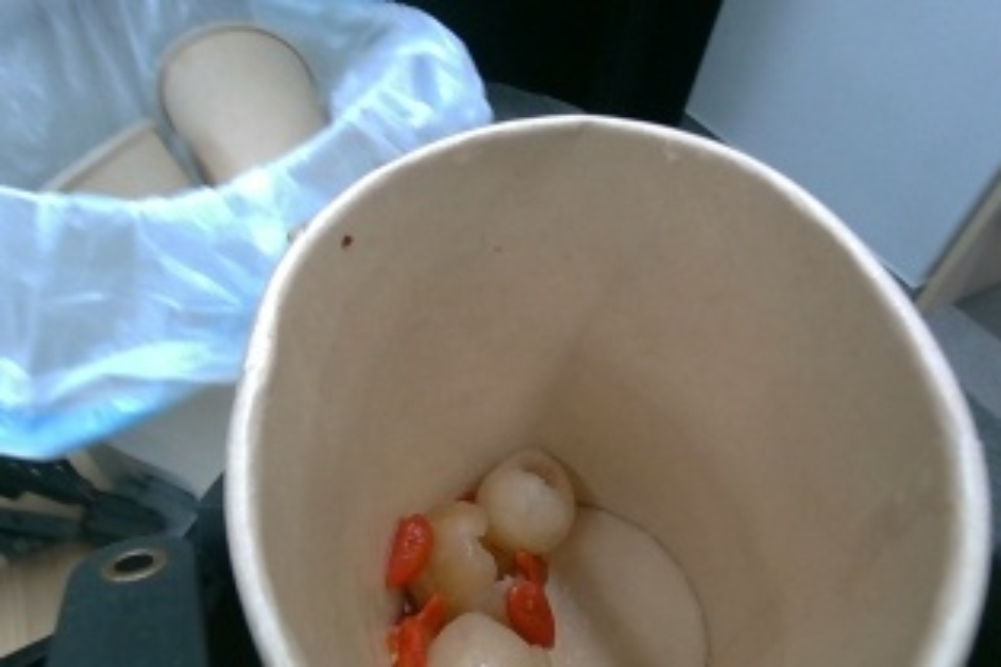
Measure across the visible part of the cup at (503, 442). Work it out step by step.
Real size ~ 7.3 cm
Edge pixels: (231, 442), (977, 442)
Apparent size = 977 - 231 = 746 px
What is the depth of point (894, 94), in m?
1.36
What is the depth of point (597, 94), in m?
1.63
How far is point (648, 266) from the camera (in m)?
0.10
